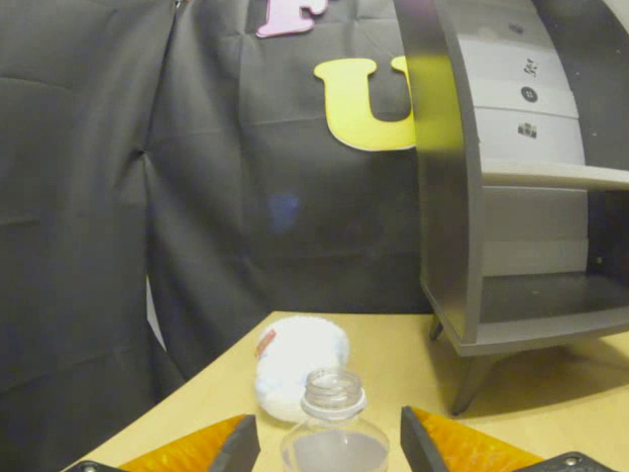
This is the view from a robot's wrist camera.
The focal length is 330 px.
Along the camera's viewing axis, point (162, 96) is 80.7 centimetres out.
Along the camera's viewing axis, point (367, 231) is 73.4 centimetres out.
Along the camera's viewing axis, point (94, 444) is 50.3 centimetres out.
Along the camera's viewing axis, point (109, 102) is 67.6 centimetres out.
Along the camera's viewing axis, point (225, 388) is 43.0 centimetres out.
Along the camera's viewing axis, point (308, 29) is 76.1 centimetres out.
